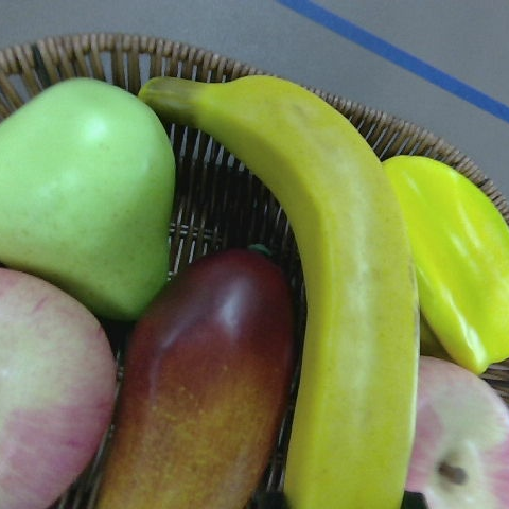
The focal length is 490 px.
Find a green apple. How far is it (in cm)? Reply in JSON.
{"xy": [66, 188], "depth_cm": 15.4}
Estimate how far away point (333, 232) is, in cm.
13.2
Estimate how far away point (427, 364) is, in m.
0.198
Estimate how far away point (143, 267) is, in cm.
17.6
